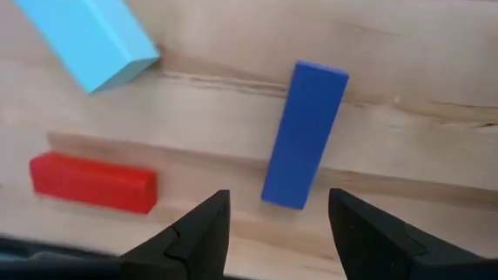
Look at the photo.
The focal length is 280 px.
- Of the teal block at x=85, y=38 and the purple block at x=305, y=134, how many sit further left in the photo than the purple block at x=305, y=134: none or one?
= one
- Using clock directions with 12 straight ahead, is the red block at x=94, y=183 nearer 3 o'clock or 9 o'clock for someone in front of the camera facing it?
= 3 o'clock
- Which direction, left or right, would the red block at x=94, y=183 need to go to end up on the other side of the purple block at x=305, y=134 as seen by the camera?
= right
